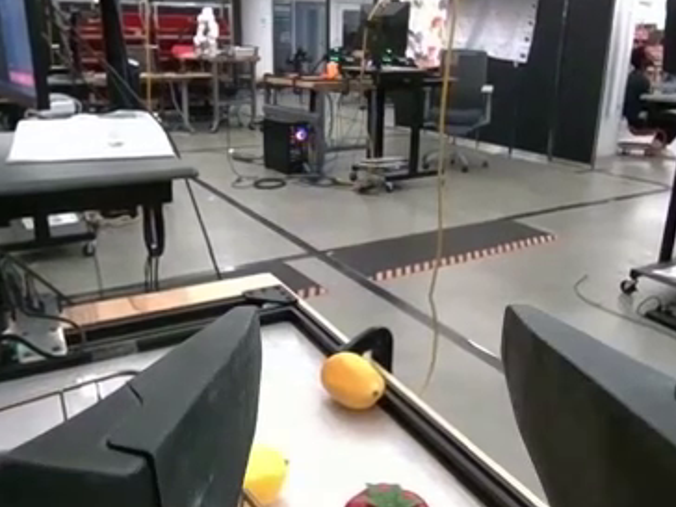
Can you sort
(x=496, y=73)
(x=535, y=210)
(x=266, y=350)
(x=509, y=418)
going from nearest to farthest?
(x=266, y=350)
(x=509, y=418)
(x=535, y=210)
(x=496, y=73)

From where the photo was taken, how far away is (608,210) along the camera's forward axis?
4.537 metres

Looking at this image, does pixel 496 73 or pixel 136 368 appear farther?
pixel 496 73

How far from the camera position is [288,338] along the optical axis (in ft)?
2.601

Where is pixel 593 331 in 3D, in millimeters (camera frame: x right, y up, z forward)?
(1126, -343, 2703)

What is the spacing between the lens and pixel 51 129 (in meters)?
1.237

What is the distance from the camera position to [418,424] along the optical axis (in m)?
0.598

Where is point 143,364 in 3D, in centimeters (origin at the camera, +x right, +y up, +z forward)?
(-22.9, -13.1, 71.4)

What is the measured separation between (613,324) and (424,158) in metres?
3.023

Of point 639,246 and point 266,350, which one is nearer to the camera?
point 266,350

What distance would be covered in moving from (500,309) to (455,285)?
0.326 metres

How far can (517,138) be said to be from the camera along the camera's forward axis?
5.935 meters

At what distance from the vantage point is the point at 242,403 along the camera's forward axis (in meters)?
0.092

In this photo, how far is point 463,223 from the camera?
4.209 m

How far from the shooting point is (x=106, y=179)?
105.3cm

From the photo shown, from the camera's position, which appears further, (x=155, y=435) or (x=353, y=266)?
(x=353, y=266)

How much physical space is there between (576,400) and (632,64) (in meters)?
6.040

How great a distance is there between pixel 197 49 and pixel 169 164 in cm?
483.8

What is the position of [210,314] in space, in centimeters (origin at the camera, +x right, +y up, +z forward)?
(-17.7, -8.4, 84.1)

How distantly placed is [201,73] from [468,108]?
250.6 centimetres

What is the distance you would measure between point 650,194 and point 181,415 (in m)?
5.590

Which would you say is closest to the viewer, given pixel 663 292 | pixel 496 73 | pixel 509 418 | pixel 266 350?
pixel 266 350

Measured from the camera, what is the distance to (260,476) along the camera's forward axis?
482 mm
